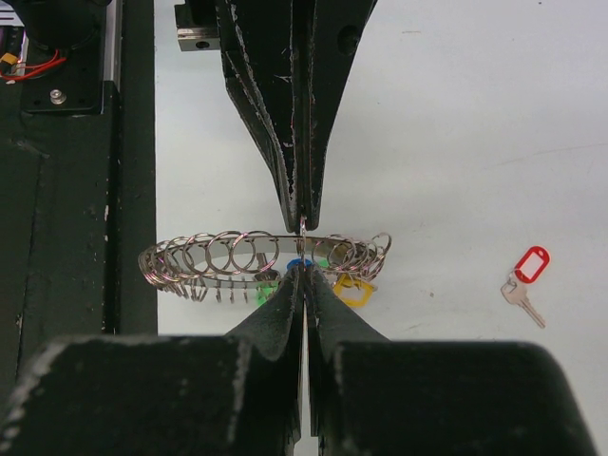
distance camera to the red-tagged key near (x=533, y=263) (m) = 0.375
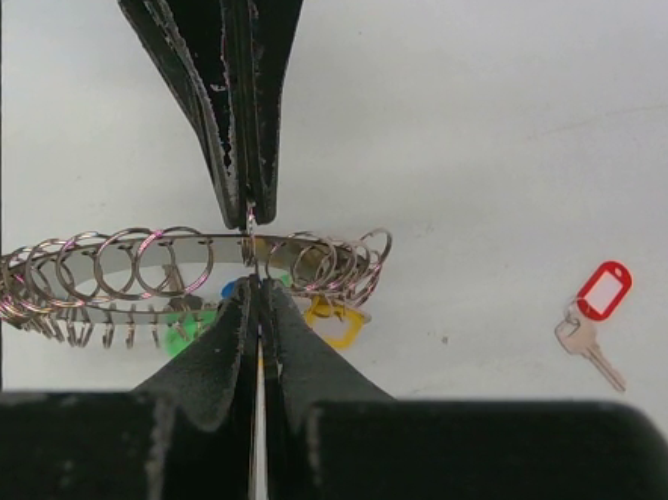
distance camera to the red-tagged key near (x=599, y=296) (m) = 0.372
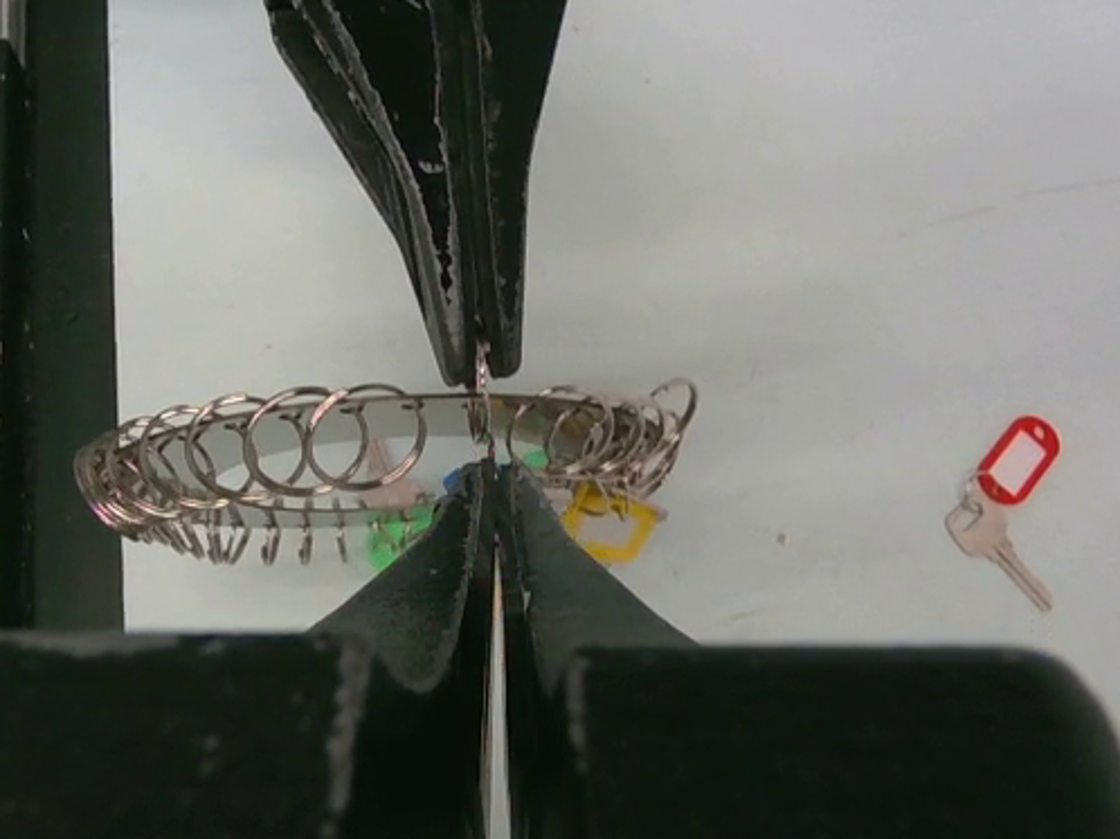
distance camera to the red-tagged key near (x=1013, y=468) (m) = 0.370
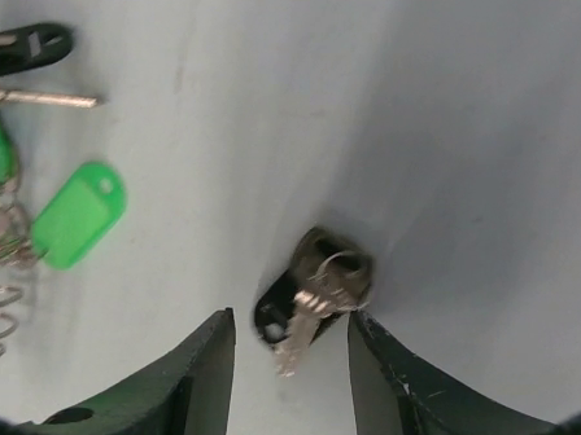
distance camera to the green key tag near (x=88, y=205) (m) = 0.178
